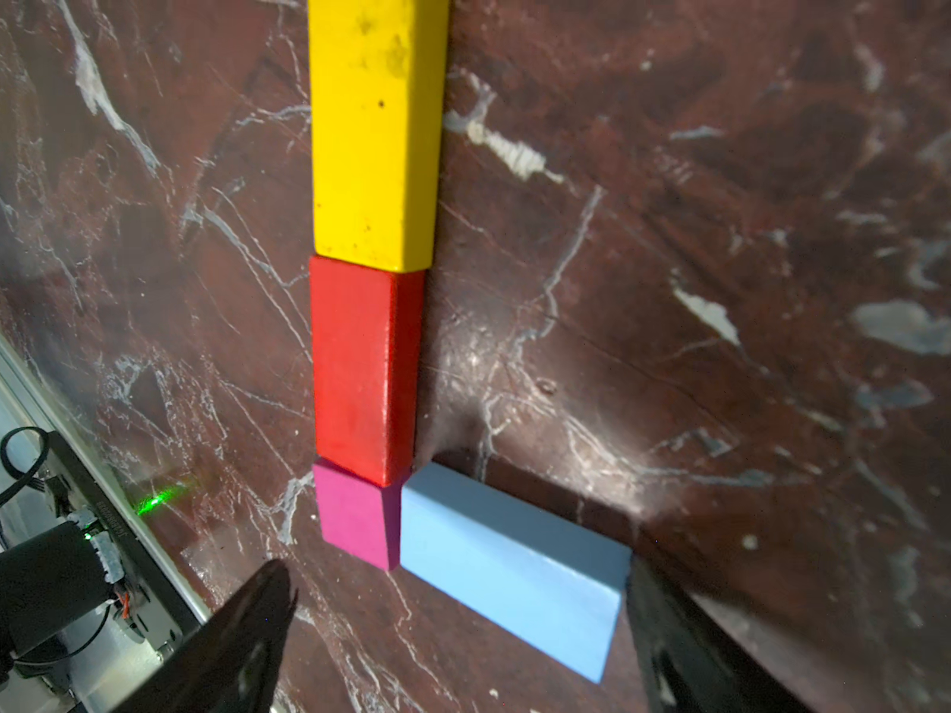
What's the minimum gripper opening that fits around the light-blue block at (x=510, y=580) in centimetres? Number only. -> 3.2
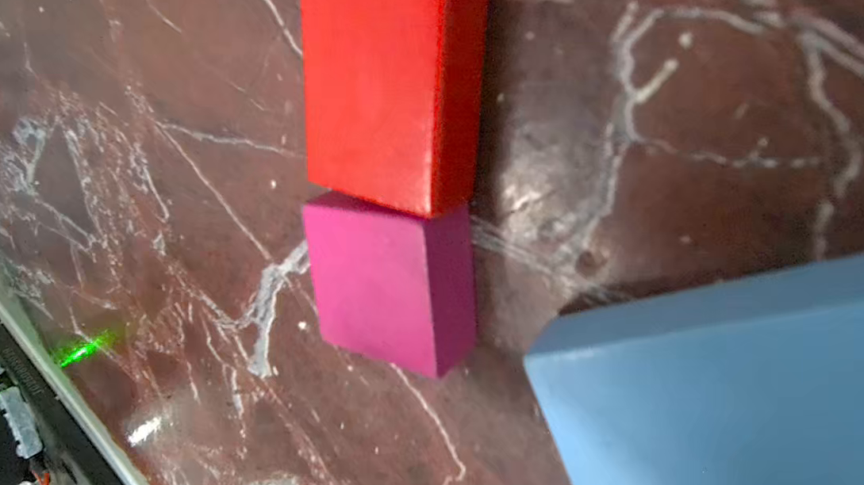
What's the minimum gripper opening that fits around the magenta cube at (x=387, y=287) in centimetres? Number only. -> 3.3
